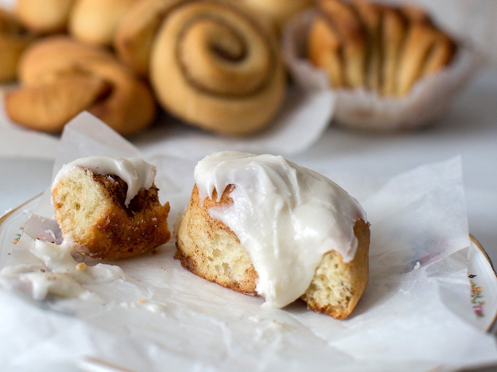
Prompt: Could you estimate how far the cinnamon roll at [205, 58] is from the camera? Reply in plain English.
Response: About 0.523 m.

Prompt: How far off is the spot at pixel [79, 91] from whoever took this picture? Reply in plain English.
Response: It's about 0.500 m away.

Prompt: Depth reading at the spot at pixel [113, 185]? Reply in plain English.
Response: 0.376 m from the camera.

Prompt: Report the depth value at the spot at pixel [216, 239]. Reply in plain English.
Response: Estimated at 0.365 m.

